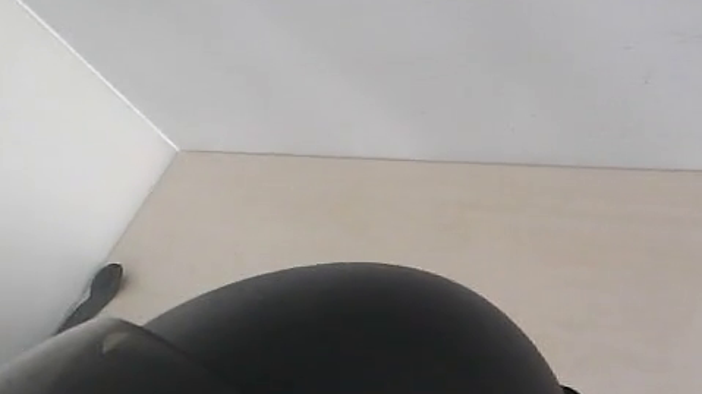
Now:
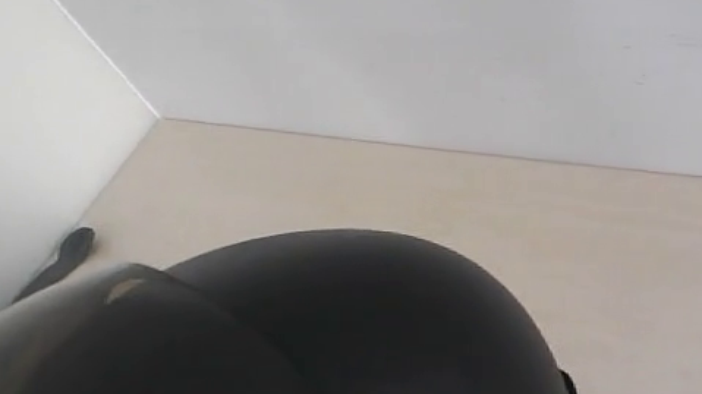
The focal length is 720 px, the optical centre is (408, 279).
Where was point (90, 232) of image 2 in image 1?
[118, 268]
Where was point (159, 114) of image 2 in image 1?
[177, 148]
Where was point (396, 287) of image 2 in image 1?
[378, 324]
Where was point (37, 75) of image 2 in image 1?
[58, 119]
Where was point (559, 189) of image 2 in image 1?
[574, 194]
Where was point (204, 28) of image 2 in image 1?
[213, 61]
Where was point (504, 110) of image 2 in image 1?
[513, 119]
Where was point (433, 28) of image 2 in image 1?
[433, 43]
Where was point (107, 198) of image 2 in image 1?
[134, 233]
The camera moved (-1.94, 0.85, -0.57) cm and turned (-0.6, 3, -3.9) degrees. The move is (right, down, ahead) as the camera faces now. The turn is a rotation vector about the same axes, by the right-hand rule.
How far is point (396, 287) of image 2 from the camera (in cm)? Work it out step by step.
Match in image 1: (378, 324)
Lens distortion: small
Corrected for the turn = (378, 324) rotated by (0.6, -3, 3.9) degrees = (337, 313)
Disparity in x = 337 - 396 = -59 px
Pixels from centre = 337 - 408 = -71 px
Depth = (focal length * move right - pixels from centre * move ahead) / disparity = (720 * (-1.94) - (-71) * (-0.57)) / (-59) = (-1396.8 - 40.47) / (-59) = -1437.27 / (-59) = 24.4 cm
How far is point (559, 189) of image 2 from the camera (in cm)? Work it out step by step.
Match in image 1: (574, 194)
Lens distortion: small
Corrected for the turn = (574, 194) rotated by (0.6, -3, 3.9) degrees = (541, 197)
Disparity in x = 541 - 559 = -18 px
Pixels from centre = 541 - 408 = 133 px
Depth = (focal length * move right - pixels from centre * move ahead) / disparity = (720 * (-1.94) - 133 * (-0.57)) / (-18) = (-1396.8 - (-75.81)) / (-18) = -1320.99 / (-18) = 73.4 cm
